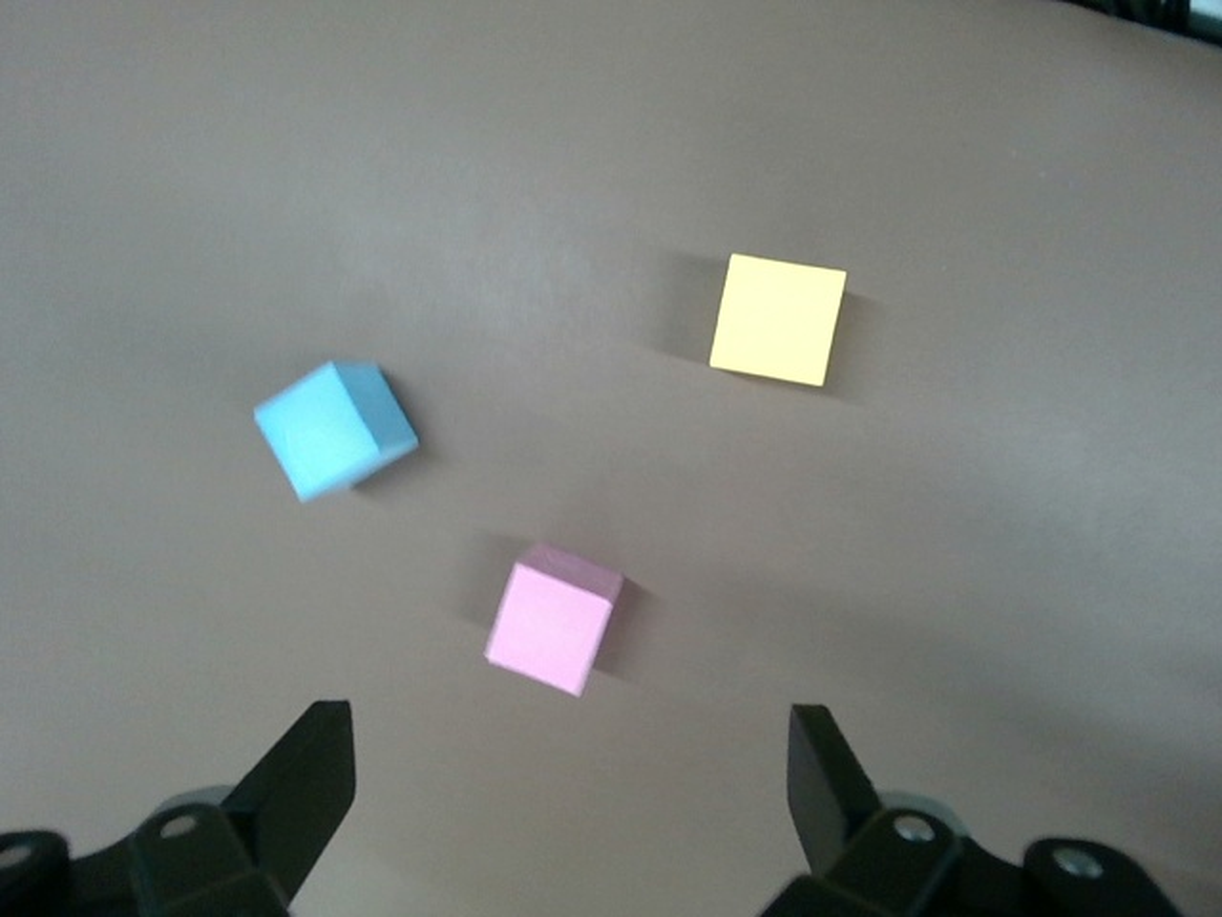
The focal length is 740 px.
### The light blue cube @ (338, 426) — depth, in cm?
Its depth is about 43.4cm.

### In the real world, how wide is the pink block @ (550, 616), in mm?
It's about 64mm across.

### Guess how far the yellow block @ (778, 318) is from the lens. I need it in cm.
39.1cm from the camera.

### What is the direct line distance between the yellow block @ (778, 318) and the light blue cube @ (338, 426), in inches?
My estimate is 10.2in.

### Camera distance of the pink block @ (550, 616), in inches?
17.0in.

